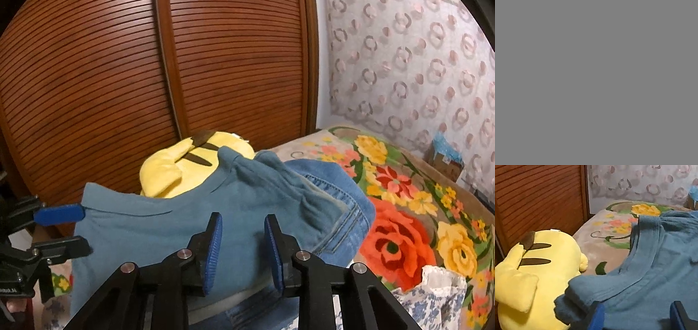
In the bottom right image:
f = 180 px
<question>How much farther away does the yellow plush toy at pixel column 530, row 290 sit than pixel column 660, row 307?</question>
<answer>9.1 inches.</answer>
<question>For this image, determine the depth of pixel column 580, row 253.</question>
<answer>24.1 inches.</answer>
<question>Which sits closer to the camera, pixel column 586, row 299 or pixel column 632, row 165, in this frame?</question>
<answer>Pixel column 586, row 299.</answer>
<question>I'd like the distance from the camera to pixel column 619, row 207.</question>
<answer>47.4 inches.</answer>
<question>Please tell me the depth of pixel column 655, row 181 as seen from the camera.</question>
<answer>69.0 inches.</answer>
<question>Can you tell how far pixel column 535, row 277 is from the camera?</question>
<answer>15.0 inches.</answer>
<question>The yellow plush toy at pixel column 530, row 290 to pixel column 655, row 181, how far?</question>
<answer>70.6 inches.</answer>
